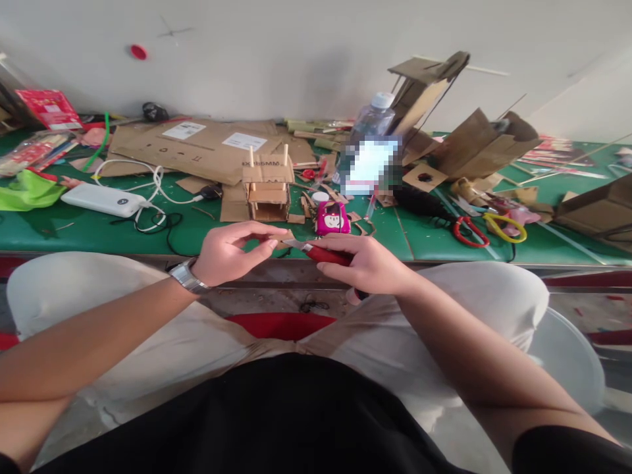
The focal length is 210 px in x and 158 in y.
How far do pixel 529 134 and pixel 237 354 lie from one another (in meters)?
0.837

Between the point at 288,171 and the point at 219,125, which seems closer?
the point at 288,171

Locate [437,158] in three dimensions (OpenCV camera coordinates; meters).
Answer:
(0.346, -0.303, 0.657)

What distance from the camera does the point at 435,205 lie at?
0.484 meters

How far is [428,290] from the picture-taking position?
261mm

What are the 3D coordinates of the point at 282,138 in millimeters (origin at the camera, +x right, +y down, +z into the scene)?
(-101, -379, 592)

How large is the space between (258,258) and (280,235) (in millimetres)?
51

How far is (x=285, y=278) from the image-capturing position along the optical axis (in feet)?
3.463

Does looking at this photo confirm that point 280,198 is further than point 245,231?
Yes

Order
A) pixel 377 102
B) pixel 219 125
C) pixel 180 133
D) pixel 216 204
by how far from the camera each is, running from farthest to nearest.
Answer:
pixel 219 125
pixel 180 133
pixel 216 204
pixel 377 102

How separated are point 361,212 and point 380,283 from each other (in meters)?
0.282

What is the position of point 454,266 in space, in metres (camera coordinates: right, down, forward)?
(0.256, 0.074, 0.432)

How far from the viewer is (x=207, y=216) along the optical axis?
0.412 meters

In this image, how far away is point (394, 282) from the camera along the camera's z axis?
25.1cm

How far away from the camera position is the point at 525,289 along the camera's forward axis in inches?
14.32

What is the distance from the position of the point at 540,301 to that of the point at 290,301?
854mm

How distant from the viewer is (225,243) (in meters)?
0.243

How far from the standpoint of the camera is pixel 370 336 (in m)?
0.385

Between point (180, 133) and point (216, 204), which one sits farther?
point (180, 133)

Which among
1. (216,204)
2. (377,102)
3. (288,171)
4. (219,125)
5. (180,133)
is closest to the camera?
(288,171)

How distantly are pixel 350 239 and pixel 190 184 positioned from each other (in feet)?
1.373

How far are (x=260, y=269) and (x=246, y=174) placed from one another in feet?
2.806

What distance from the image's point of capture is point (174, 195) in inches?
17.09
